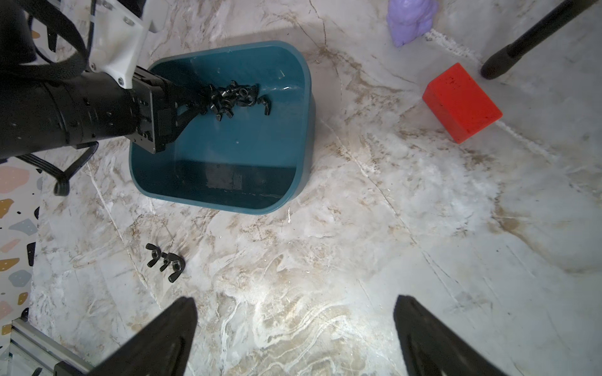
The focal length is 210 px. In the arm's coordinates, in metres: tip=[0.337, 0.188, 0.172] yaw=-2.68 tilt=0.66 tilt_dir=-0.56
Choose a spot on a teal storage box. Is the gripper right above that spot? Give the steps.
Teal storage box: at (228, 182)
Spot straight below the gripper: (348, 248)
Offset right in the image ≈ -0.162 m
Offset up in the image ≈ 0.073 m
Image right, in the arm's axes = (cos(yaw), sin(yaw)) = (cos(-2.68), sin(-2.68)) = (-0.895, -0.445)
Image up, in the arm's axes = (-sin(yaw), cos(yaw)) = (0.445, -0.895)
Move = offset right × image right + offset up × image up = -0.162 × (-0.895, -0.445) + 0.073 × (0.445, -0.895) = (0.177, 0.007) m
New position = tip + move = (0.337, 0.188) + (0.177, 0.007) = (0.514, 0.195) m
Length of the move = √(0.177² + 0.007²) = 0.177 m
Lined up (within 0.02 m)? 0.177 ≥ 0.02, so no
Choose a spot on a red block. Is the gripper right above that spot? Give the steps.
Red block: at (461, 102)
Spot straight below the gripper: (348, 248)
Offset right in the image ≈ 0.101 m
Offset up in the image ≈ 0.126 m
Image right, in the arm's axes = (cos(yaw), sin(yaw)) = (cos(-2.68), sin(-2.68)) = (-0.895, -0.445)
Image up, in the arm's axes = (-sin(yaw), cos(yaw)) = (0.445, -0.895)
Move = offset right × image right + offset up × image up = 0.101 × (-0.895, -0.445) + 0.126 × (0.445, -0.895) = (-0.034, -0.158) m
New position = tip + move = (0.337, 0.188) + (-0.034, -0.158) = (0.303, 0.030) m
Length of the move = √((-0.034)² + (-0.158)²) = 0.162 m
Lined up (within 0.02 m)? 0.162 ≥ 0.02, so no
